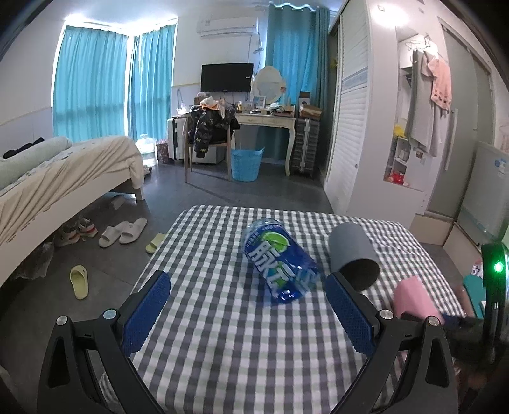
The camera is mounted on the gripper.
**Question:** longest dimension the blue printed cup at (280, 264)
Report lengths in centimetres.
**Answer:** I make the blue printed cup at (280, 264) about 12.2 cm.

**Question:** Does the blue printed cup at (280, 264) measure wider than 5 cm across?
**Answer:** yes

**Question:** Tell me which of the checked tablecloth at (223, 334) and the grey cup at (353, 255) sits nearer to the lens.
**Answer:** The checked tablecloth, it seems.

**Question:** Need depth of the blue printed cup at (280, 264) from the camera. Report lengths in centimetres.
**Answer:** That's 21.4 cm.

